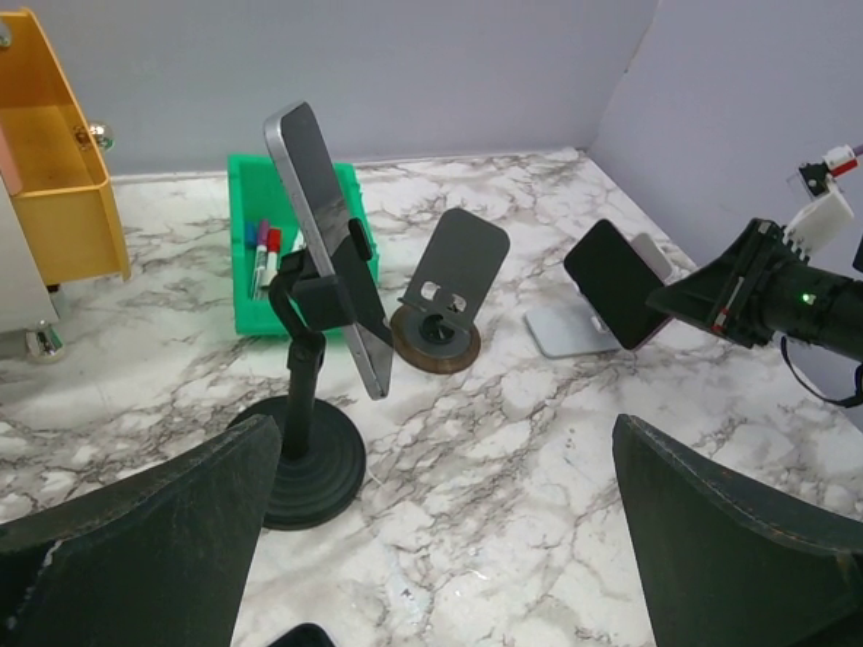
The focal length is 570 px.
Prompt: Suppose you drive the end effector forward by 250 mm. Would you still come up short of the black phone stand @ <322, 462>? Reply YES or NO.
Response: NO.

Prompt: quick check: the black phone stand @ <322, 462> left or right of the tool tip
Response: left

